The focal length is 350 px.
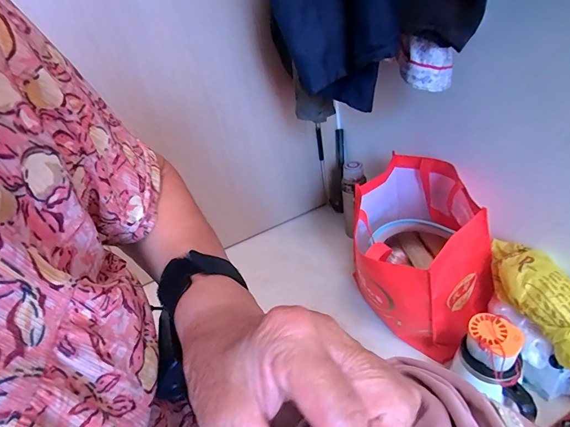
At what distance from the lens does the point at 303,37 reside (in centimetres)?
55.7

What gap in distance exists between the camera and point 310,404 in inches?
5.26

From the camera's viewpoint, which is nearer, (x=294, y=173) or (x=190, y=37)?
(x=190, y=37)

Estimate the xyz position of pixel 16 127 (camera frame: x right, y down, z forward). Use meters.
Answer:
(-0.124, -0.040, 0.161)

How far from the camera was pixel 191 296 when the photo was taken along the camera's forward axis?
0.706 feet

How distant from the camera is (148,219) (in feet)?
0.870

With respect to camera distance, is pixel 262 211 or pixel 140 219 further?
pixel 262 211

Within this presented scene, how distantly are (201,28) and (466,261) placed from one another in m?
0.746

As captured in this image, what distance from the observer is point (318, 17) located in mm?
536

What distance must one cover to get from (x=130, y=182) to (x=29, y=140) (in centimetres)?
8.5

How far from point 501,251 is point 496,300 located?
0.086 metres

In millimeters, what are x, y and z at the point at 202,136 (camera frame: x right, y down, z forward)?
(-213, -200, 901)

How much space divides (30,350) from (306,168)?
1001 mm

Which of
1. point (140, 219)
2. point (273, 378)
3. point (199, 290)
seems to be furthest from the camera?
point (140, 219)

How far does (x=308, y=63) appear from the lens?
574 millimetres

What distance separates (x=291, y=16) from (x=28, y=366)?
567 mm

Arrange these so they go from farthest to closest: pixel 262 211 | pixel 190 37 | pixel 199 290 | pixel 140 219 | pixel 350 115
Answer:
pixel 262 211 → pixel 350 115 → pixel 190 37 → pixel 140 219 → pixel 199 290

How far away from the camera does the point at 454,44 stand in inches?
20.24

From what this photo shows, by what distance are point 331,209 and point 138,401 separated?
3.369 ft

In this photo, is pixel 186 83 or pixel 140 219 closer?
pixel 140 219

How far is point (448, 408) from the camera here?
0.639ft

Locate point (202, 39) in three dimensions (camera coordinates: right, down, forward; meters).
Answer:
(-0.193, -0.406, 0.810)

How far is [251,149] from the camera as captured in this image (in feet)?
3.191
